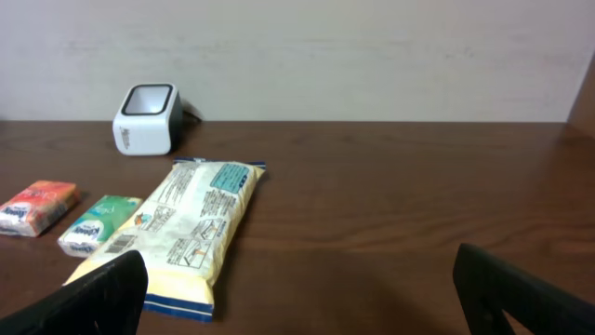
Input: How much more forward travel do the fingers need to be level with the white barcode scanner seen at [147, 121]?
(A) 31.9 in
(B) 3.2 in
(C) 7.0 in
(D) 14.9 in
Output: D
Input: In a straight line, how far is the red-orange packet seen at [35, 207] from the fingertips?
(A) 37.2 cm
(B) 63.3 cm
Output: A
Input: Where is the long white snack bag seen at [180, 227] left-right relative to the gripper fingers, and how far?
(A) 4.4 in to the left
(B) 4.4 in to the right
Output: A
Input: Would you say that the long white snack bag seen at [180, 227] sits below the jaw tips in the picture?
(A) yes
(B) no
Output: B
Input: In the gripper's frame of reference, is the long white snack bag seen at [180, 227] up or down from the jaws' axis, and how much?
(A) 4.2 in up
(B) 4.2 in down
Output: B
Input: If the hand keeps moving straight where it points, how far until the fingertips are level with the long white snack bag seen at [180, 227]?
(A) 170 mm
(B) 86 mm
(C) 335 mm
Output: A
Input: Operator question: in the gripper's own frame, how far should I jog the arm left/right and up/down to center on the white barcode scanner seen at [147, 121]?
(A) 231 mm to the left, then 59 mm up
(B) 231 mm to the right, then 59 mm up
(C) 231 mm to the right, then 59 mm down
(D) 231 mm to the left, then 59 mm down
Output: D
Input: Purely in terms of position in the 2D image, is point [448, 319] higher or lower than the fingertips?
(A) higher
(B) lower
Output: B
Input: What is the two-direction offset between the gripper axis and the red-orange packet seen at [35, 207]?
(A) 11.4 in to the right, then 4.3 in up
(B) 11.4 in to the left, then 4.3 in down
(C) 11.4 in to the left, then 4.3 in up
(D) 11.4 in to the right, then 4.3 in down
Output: B
